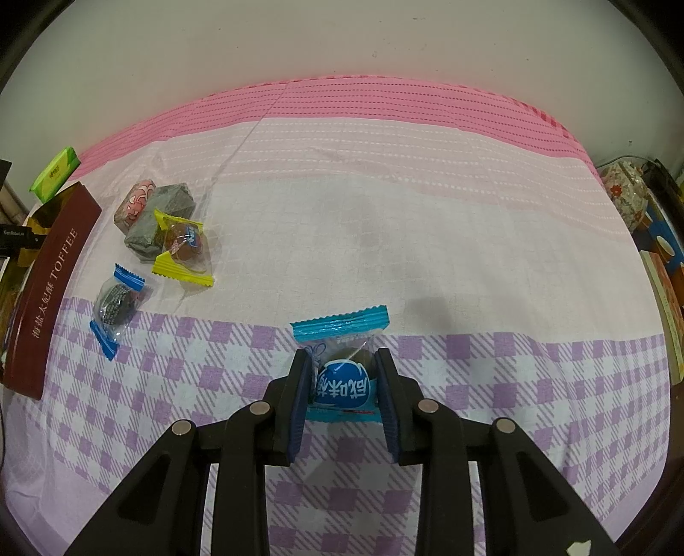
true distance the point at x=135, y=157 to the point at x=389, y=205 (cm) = 35.5
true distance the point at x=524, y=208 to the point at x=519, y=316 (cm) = 10.9
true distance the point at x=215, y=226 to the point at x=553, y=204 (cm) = 29.9
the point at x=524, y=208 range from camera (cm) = 17.9
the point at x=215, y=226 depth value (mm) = 172
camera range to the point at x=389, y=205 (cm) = 17.6
